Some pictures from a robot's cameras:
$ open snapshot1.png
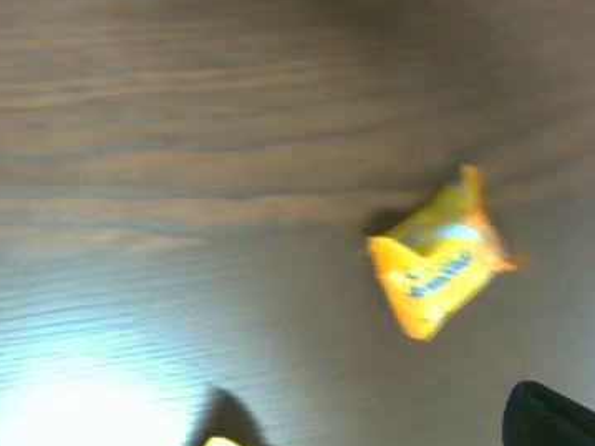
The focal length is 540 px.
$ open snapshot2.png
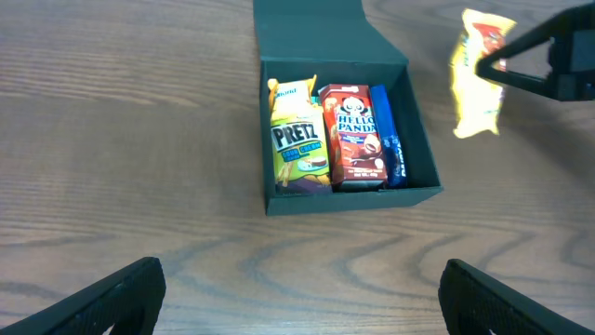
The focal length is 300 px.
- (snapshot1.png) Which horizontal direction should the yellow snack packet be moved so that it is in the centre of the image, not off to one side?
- Left
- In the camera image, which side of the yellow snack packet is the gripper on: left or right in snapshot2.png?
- Left
